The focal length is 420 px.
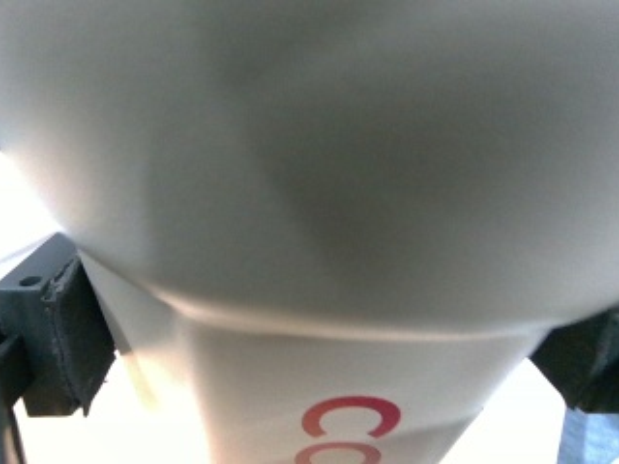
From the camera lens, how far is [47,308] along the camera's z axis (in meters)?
0.07

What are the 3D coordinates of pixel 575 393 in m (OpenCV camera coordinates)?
(0.049, 0.030, 0.080)

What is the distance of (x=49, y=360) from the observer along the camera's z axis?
69mm

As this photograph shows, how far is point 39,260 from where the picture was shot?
0.07 m

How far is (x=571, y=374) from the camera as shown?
8.0 cm

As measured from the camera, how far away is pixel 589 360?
7.7 cm

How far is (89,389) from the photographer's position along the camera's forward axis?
0.251ft

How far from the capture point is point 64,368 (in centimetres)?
7.1

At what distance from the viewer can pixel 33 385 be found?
0.07 meters

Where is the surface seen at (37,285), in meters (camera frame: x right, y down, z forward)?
(-0.045, 0.009, 0.066)

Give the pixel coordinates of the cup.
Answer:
(335, 194)
